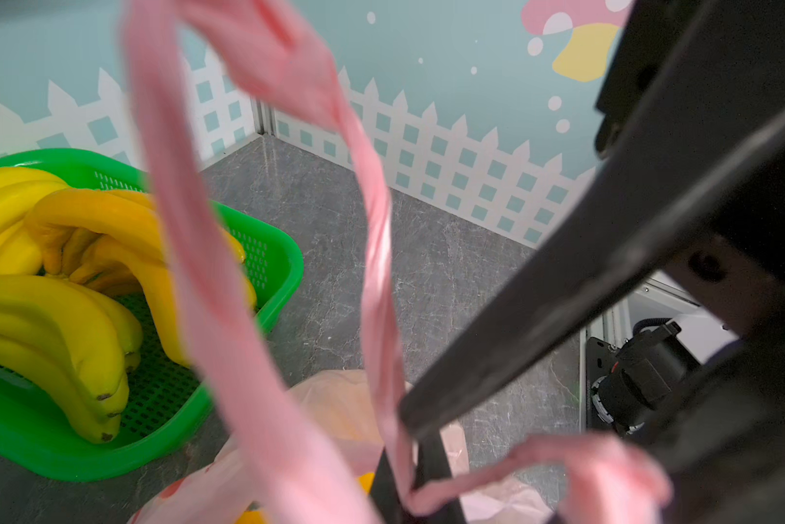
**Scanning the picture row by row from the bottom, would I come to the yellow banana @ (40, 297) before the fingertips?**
No.

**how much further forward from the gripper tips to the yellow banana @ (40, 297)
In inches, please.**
7.5 inches more.

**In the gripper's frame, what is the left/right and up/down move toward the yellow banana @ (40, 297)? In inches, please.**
It's 13.0 inches to the left and 2.2 inches down.

